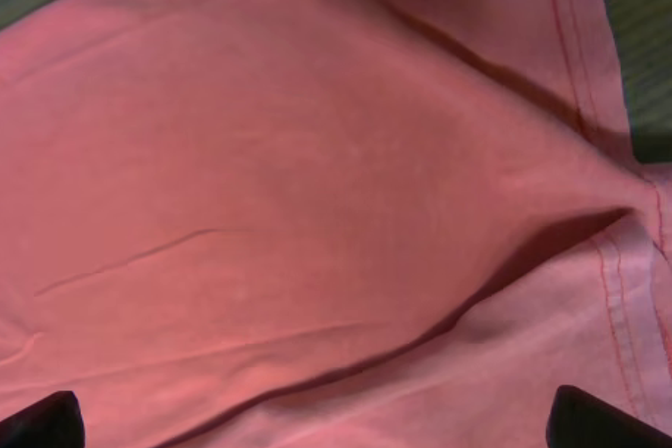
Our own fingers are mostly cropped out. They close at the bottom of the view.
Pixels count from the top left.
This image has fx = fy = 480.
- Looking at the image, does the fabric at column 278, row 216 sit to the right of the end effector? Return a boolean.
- false
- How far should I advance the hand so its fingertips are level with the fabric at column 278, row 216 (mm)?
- 149 mm
